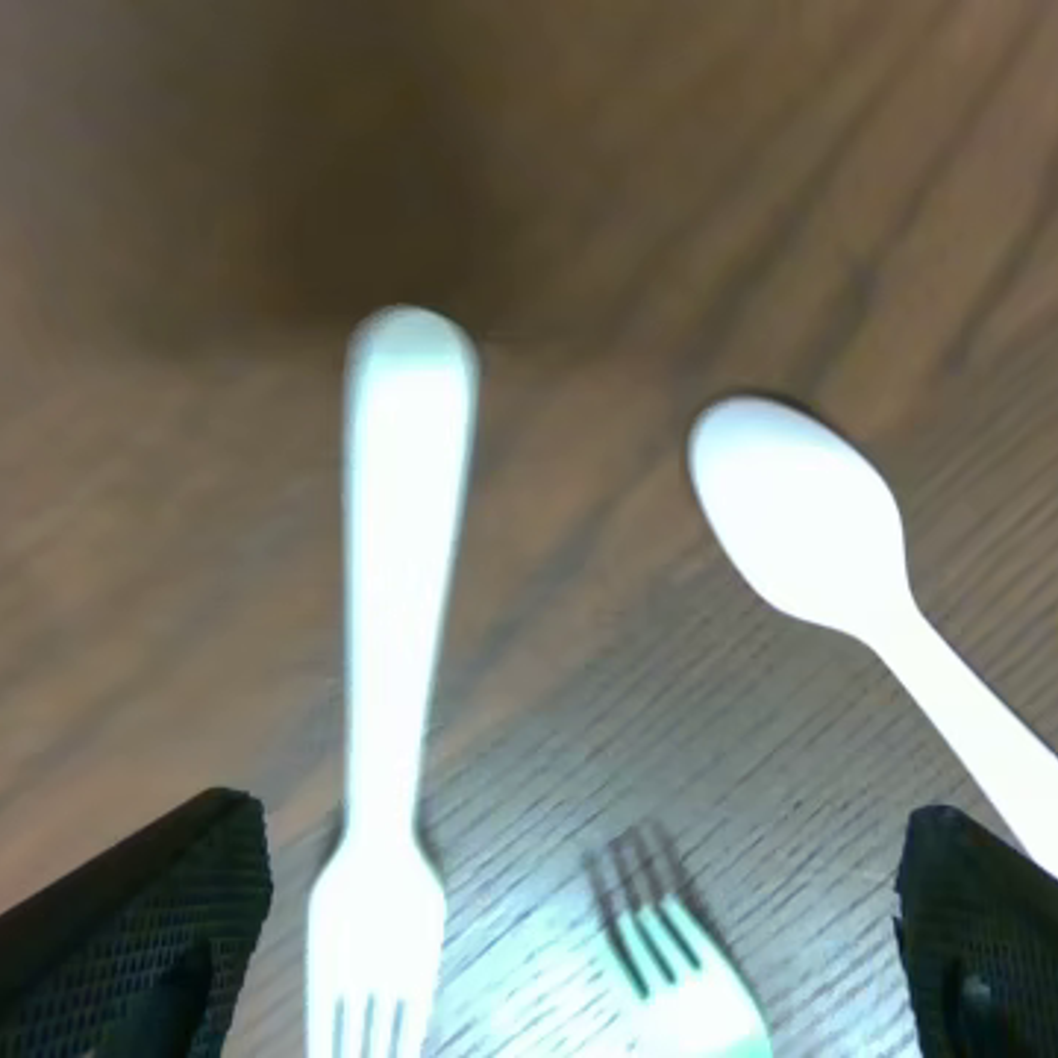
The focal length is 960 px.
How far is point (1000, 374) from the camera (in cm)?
19.6
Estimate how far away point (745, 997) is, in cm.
20.1
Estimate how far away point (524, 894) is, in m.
0.200
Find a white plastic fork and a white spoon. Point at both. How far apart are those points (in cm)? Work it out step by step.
White plastic fork: at (692, 985), depth: about 20.1 cm
White spoon: at (792, 489), depth: about 19.2 cm
Gap across the image: about 10.6 cm
Depth gap = 20.1 - 19.2 = 0.9 cm
Total distance = sqrt(gap across the image^2 + depth gap^2) = sqrt(10.6^2 + 0.9^2) = 10.6 cm
